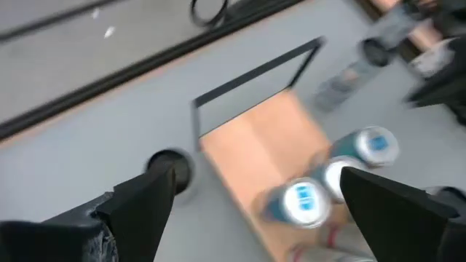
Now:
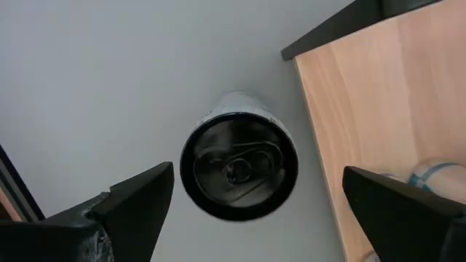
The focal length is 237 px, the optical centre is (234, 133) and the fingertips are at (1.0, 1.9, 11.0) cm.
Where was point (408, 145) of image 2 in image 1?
[268, 170]
